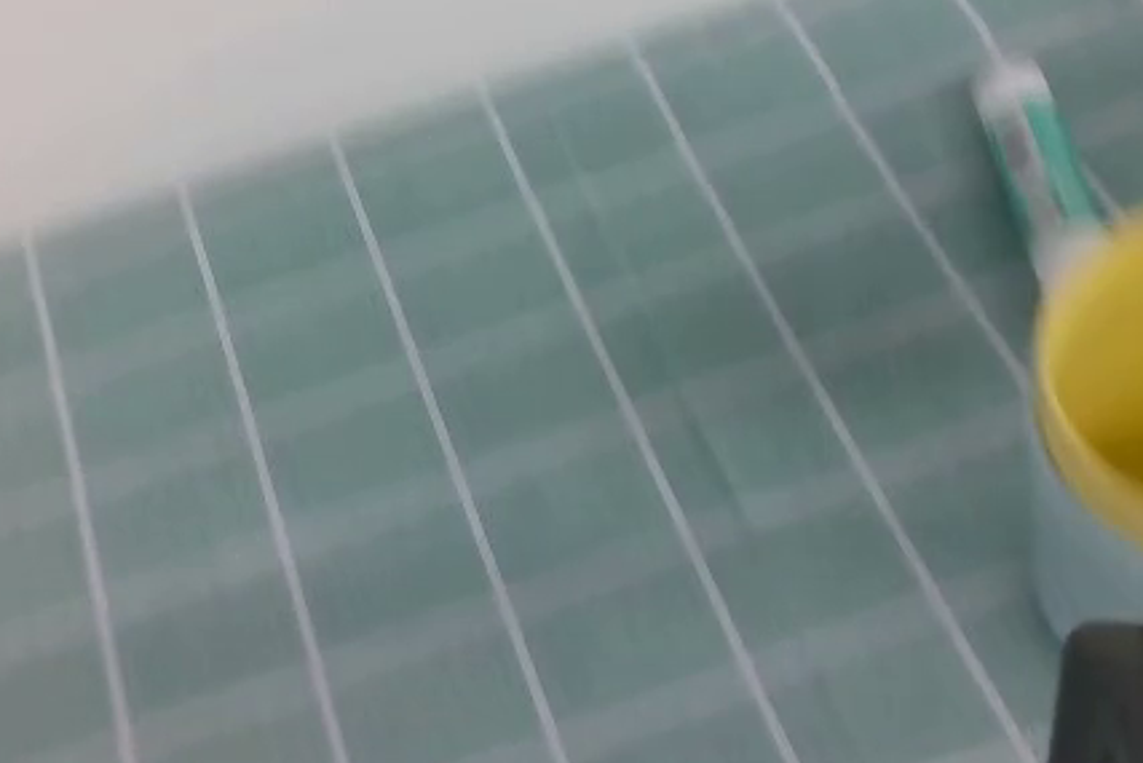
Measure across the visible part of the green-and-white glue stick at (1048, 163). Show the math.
Actual size ≈ 2.2 cm
Edge pixels: (1005, 180), (1077, 153)
Size in the image = √((1077 − 1005)² + (180 − 153)²) = 77 px
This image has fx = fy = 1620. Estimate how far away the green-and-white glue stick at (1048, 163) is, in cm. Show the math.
Distance = focal length × actual size ÷ size in the image = 1620 × 2.2 ÷ 77 = 46.3 cm
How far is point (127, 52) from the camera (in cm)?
47.4
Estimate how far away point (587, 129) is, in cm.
52.2
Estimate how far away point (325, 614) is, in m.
0.422
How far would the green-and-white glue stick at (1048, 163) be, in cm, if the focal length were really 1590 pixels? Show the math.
Distance = focal length × actual size ÷ size in the image = 1590 × 2.2 ÷ 77 = 45.4 cm
